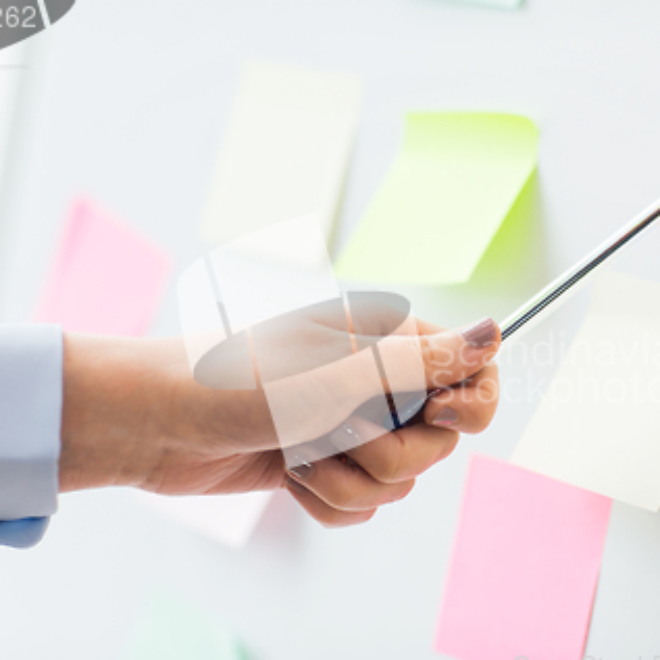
Q1. Is the green sticky note at pixel (442,198) less than 33 cm away from where the picture was taken? (Y/N)
A1. N.

Q2. How far away does the pen sit from the point where this was shot in cm? Roughly is fine.
A2. 36 cm.

Q3. Depth of the pink sticky note at pixel (523,573) from the viewer in cm? Roughly is fine.
A3. 40 cm.

